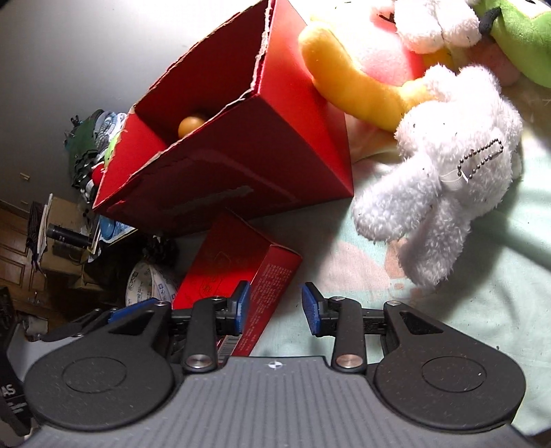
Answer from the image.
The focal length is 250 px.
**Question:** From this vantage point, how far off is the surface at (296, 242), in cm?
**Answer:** 22.9 cm

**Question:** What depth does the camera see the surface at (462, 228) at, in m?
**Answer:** 0.107 m

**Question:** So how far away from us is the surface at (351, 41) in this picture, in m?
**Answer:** 0.151 m

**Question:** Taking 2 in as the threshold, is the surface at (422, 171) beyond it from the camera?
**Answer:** yes

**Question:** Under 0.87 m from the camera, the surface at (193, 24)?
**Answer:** yes

